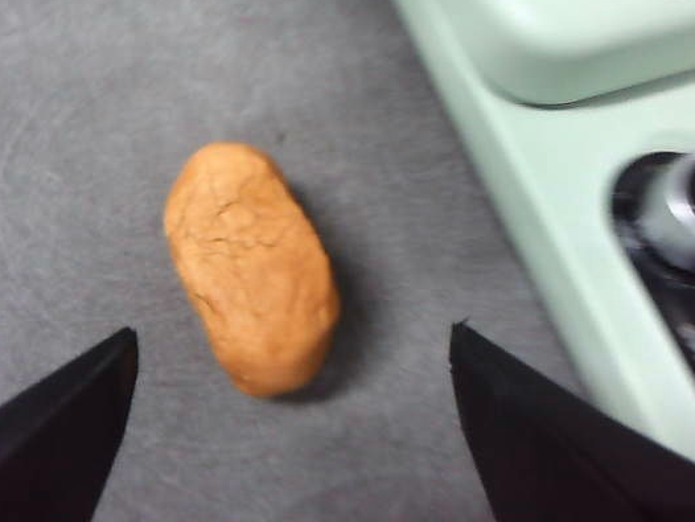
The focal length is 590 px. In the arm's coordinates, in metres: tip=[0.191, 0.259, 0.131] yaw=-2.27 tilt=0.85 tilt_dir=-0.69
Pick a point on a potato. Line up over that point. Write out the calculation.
Potato: pixel (251, 263)
Where the gripper would land: (296, 419)
Error right in the picture: about -0.016 m
Error up in the picture: about 0.042 m
Picture right, in the arm's axes = (cos(yaw), sin(yaw)) = (cos(-2.27), sin(-2.27)) = (-0.644, -0.765)
Picture up, in the arm's axes = (-sin(yaw), cos(yaw)) = (0.765, -0.644)
Move = error right * picture right + error up * picture up = -0.016 * (-0.644, -0.765) + 0.042 * (0.765, -0.644) = (0.042, -0.015) m
Target = tip + move = (0.191, 0.259) + (0.042, -0.015) = (0.233, 0.244) m
Length of the move = sqrt(0.042^2 + (-0.015)^2) = 0.045 m
Lined up to begin with (within 0.02 m)? 0.045 >= 0.02, so no
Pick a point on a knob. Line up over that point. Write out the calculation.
Knob: pixel (671, 217)
Where the gripper would land: (296, 419)
Error right in the picture: about 0.108 m
Error up in the picture: about 0.047 m
Picture right, in the arm's axes = (cos(yaw), sin(yaw)) = (cos(-2.27), sin(-2.27)) = (-0.644, -0.765)
Picture up, in the arm's axes = (-sin(yaw), cos(yaw)) = (0.765, -0.644)
Move = error right * picture right + error up * picture up = 0.108 * (-0.644, -0.765) + 0.047 * (0.765, -0.644) = (-0.034, -0.113) m
Target = tip + move = (0.191, 0.259) + (-0.034, -0.113) = (0.157, 0.146) m
Length of the move = sqrt((-0.034)^2 + (-0.113)^2) = 0.118 m
Lined up to begin with (within 0.02 m)? 0.118 >= 0.02, so no
